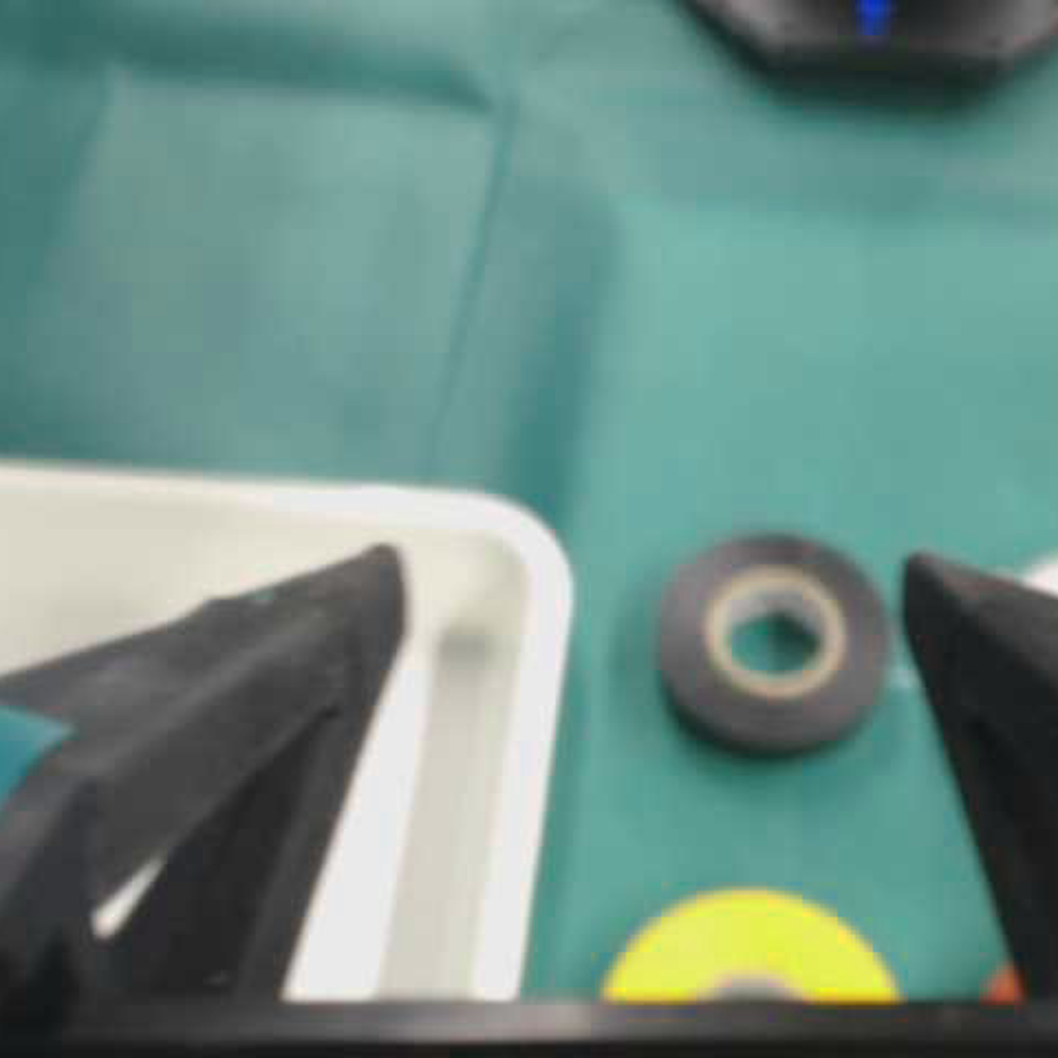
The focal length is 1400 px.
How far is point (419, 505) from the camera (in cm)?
40.6
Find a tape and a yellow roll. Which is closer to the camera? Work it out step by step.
Tape: at (752, 578), depth ≈ 40.3 cm
Yellow roll: at (732, 942), depth ≈ 35.0 cm
Depths: 35.0 < 40.3
Closer to the camera: yellow roll
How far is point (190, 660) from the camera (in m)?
0.10
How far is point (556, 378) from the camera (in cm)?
47.2
